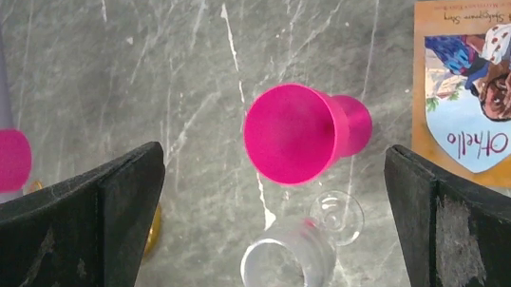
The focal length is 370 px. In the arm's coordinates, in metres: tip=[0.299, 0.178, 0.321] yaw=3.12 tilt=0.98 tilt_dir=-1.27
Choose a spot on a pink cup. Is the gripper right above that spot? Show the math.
Pink cup: at (298, 128)
Spot straight below the gripper: (399, 129)
Gap right in the image ≈ -0.084 m
Gap up in the image ≈ 0.001 m
Image right, in the arm's axes = (cos(yaw), sin(yaw)) = (cos(3.12), sin(3.12)) = (-1.000, 0.022)
Image up, in the arm's axes = (-sin(yaw), cos(yaw)) = (-0.022, -1.000)
Move = gap right × image right + gap up × image up = -0.084 × (-1.000, 0.022) + 0.001 × (-0.022, -1.000) = (0.084, -0.003) m
New position = tip + move = (0.299, 0.178) + (0.084, -0.003) = (0.383, 0.175) m
Distance to move = √(0.084² + (-0.003)²) = 0.084 m
Lined up (within 0.02 m)? 0.084 ≥ 0.02, so no
